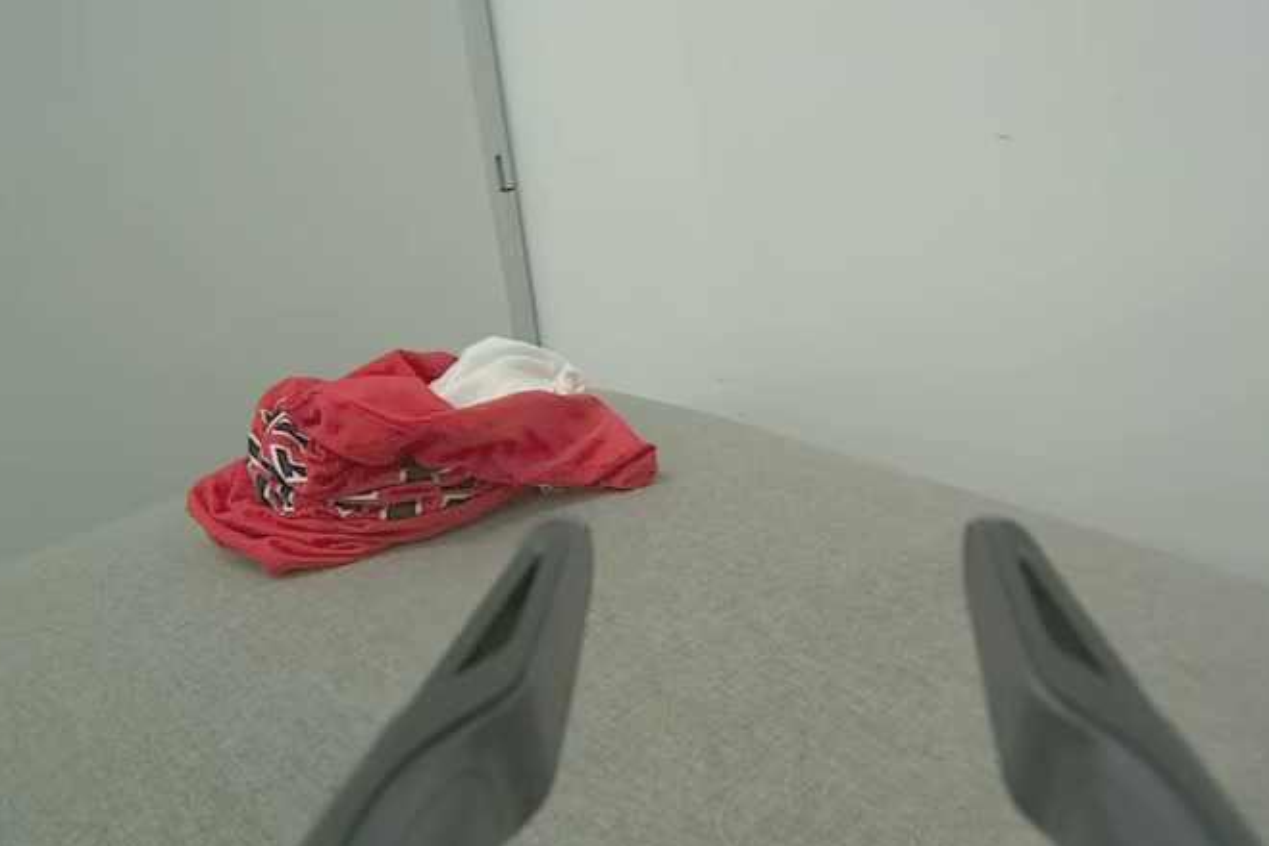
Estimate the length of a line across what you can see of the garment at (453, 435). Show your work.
Real size ≈ 20.3 cm
Edges: (187, 504), (598, 398)
Apparent size = √((598 - 187)² + (504 - 398)²) = 424 px
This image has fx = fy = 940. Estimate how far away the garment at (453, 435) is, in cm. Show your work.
Distance from the camera = focal length · real size / apparent size = 940 · 20.3 / 424 = 45.0 cm
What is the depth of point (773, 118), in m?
0.721
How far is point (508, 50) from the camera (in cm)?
90.2
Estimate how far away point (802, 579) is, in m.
0.402
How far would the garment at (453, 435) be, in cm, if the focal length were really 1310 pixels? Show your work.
Distance from the camera = focal length · real size / apparent size = 1310 · 20.3 / 424 = 62.7 cm
